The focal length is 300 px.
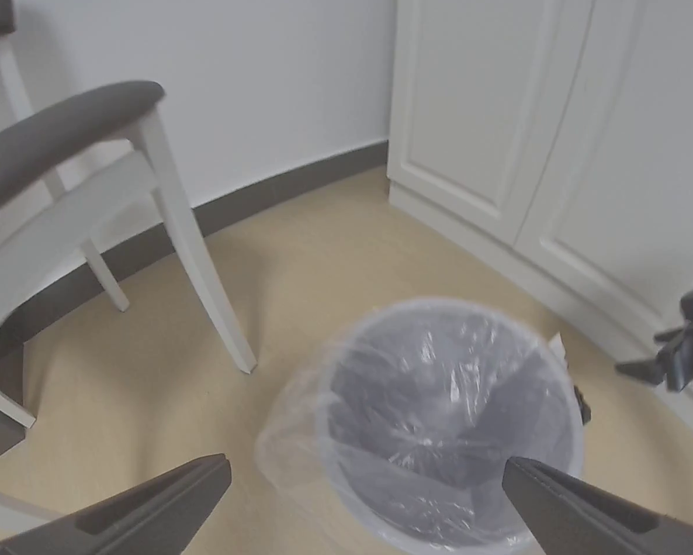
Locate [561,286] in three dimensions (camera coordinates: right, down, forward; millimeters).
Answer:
(451, 9, 548)

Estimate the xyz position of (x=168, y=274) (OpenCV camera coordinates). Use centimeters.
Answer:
(-43.8, -1.5, 68.9)

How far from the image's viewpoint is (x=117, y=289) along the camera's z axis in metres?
0.577

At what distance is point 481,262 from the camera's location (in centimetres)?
70.9

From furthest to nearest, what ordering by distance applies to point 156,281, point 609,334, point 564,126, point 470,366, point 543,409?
point 156,281
point 609,334
point 564,126
point 470,366
point 543,409

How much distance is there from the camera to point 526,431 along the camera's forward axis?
245mm

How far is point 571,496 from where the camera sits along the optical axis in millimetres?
48

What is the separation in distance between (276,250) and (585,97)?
69.9 cm

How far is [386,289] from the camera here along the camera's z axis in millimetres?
646

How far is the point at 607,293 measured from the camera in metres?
0.454

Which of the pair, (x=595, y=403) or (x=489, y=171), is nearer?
(x=595, y=403)

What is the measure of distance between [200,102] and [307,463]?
2.403ft

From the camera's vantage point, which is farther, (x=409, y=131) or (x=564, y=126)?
(x=409, y=131)

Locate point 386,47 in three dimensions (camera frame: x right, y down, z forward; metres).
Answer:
(0.111, -0.703, 0.805)

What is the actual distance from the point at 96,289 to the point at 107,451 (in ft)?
1.390

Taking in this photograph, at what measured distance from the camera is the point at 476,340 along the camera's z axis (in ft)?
0.959

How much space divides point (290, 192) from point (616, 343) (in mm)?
922

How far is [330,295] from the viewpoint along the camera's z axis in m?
0.633

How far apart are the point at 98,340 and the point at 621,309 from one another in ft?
3.526

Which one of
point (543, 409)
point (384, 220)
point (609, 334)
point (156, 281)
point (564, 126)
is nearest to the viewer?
point (543, 409)

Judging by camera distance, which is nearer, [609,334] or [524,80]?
[524,80]

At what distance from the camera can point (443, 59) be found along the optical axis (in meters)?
0.532

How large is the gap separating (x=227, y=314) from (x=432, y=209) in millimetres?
579
